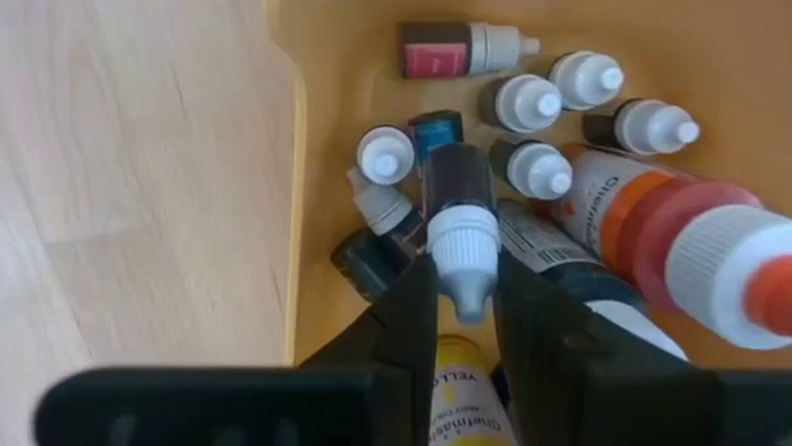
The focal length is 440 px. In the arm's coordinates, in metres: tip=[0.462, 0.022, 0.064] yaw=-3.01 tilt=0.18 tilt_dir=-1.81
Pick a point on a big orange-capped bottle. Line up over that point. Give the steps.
Big orange-capped bottle: pixel (738, 249)
Where the gripper would land: (458, 279)
Gap right in the picture ≈ 0.055 m
Gap up in the picture ≈ 0.013 m
Picture right, in the arm's axes = (cos(yaw), sin(yaw)) = (cos(-3.01), sin(-3.01)) = (-0.991, -0.131)
Picture up, in the arm's axes = (-sin(yaw), cos(yaw)) = (0.131, -0.991)
Move = gap right * picture right + gap up * picture up = 0.055 * (-0.991, -0.131) + 0.013 * (0.131, -0.991) = (-0.053, -0.020) m
Goal = tip + move = (0.462, 0.022) + (-0.053, -0.020) = (0.409, 0.002) m
Distance to move = sqrt((-0.053)^2 + (-0.020)^2) = 0.057 m
Lined up to begin with (within 0.02 m)? 0.057 >= 0.02, so no
